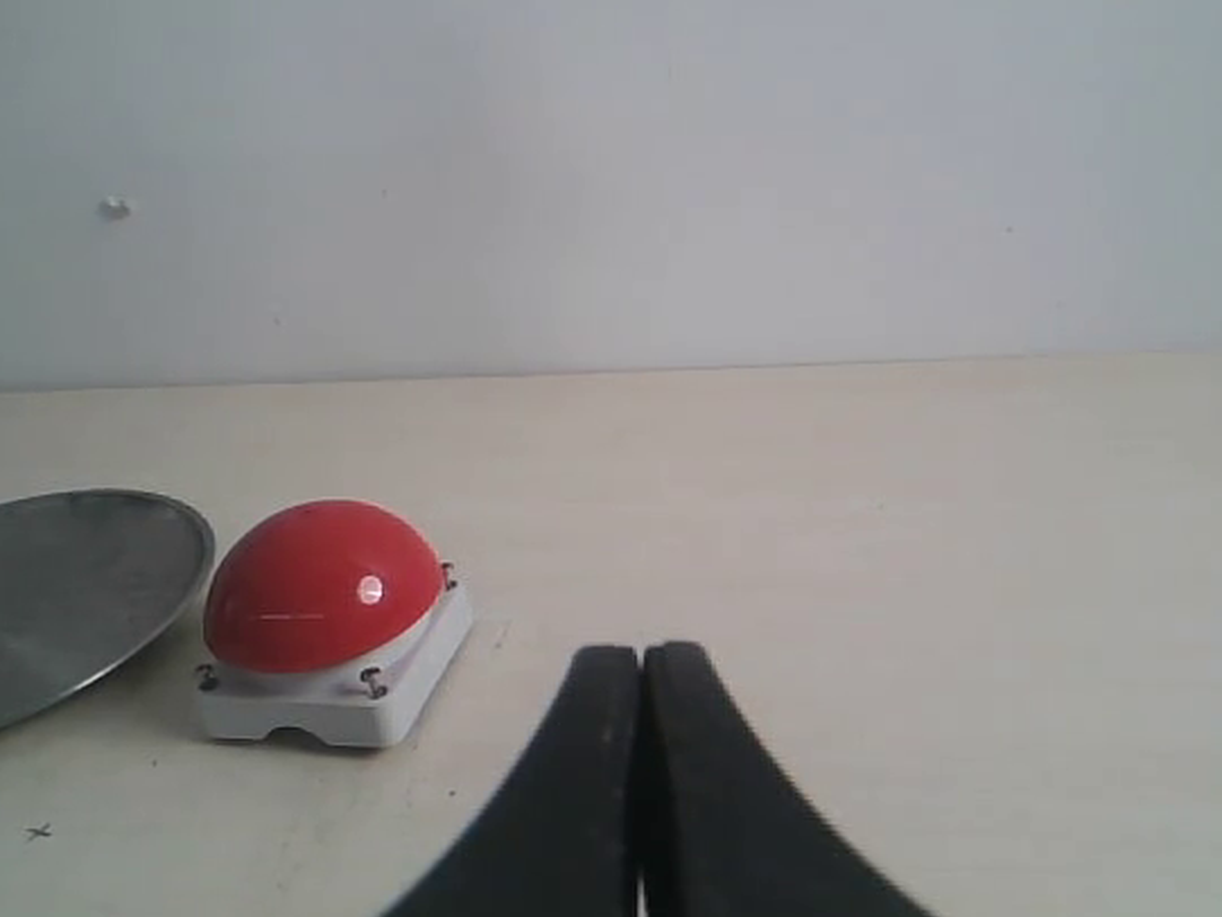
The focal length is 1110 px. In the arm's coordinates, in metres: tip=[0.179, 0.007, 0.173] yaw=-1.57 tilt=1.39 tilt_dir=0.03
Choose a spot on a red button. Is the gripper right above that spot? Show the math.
Red button: pixel (324, 588)
Going straight down, the gripper lands: below the picture
Error right in the picture ≈ -0.128 m
Error up in the picture ≈ 0.230 m
Picture right, in the arm's axes = (cos(yaw), sin(yaw)) = (cos(-1.57), sin(-1.57)) = (0.001, -1.000)
Picture up, in the arm's axes = (-sin(yaw), cos(yaw)) = (1.000, 0.001)
Move = error right * picture right + error up * picture up = -0.128 * (0.001, -1.000) + 0.230 * (1.000, 0.001) = (0.230, 0.128) m
Goal = tip + move = (0.179, 0.007) + (0.230, 0.128) = (0.409, 0.135) m
Distance to move = sqrt(0.230^2 + 0.128^2) = 0.263 m
Lined up (within 0.02 m)? 0.263 >= 0.02, so no
